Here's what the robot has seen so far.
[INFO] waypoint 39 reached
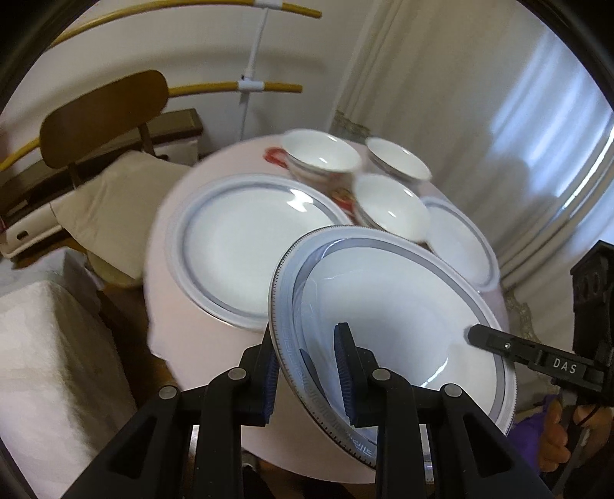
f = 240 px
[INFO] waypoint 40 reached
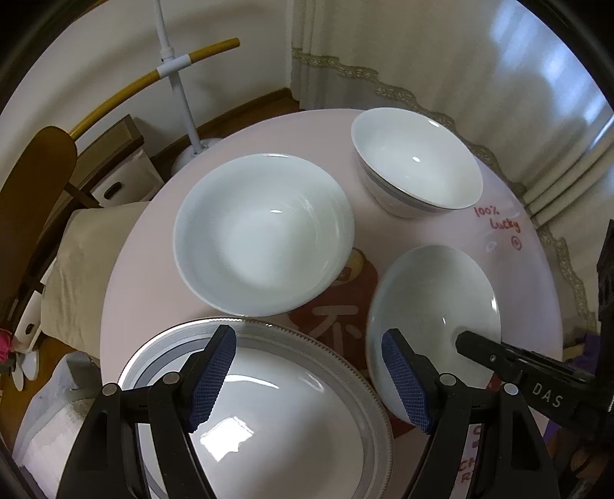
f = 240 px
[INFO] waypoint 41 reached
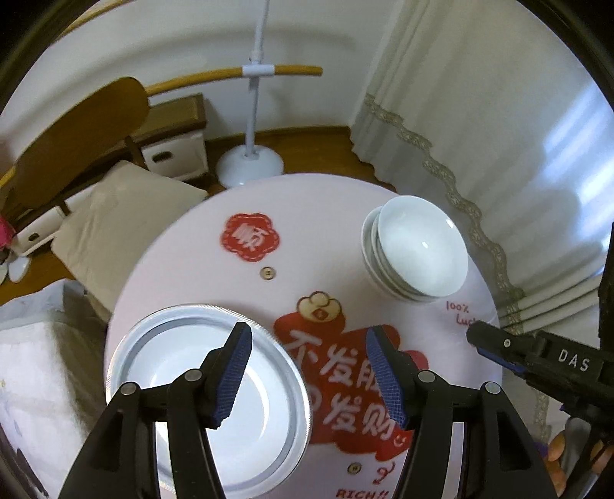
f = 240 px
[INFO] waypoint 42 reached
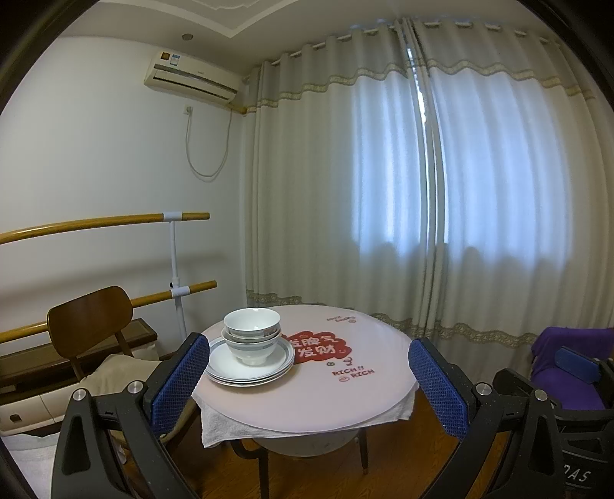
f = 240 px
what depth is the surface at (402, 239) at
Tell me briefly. I'd say 132.0 centimetres.
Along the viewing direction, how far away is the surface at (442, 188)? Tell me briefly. Roughly 108.8 centimetres from the viewpoint.
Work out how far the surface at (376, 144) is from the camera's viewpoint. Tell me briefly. Looks like 127.8 centimetres.
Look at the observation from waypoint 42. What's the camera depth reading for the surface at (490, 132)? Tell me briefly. About 78.0 centimetres.
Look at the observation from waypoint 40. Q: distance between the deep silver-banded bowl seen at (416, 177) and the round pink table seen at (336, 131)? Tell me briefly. ~12.7 centimetres
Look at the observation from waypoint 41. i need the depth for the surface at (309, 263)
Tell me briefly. Its depth is about 33.4 centimetres.
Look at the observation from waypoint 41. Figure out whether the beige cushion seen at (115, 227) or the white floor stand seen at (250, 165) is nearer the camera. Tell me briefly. The beige cushion is the nearer one.
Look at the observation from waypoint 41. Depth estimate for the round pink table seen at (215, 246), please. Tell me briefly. Roughly 31.9 centimetres.
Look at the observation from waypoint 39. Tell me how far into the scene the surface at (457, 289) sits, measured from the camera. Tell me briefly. I'd say 17.3 centimetres.
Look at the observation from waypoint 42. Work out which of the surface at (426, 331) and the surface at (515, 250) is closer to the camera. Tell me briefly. Looks like the surface at (515, 250).
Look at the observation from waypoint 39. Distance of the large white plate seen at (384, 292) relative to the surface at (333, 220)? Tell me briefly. I'd say 17.4 centimetres.
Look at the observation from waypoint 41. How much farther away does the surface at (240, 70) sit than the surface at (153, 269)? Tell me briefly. Something like 48.1 centimetres.
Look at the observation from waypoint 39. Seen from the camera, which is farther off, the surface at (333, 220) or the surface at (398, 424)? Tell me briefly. The surface at (333, 220) is more distant.
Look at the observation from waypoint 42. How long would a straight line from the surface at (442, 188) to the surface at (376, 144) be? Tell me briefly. It comes to 48.0 centimetres.
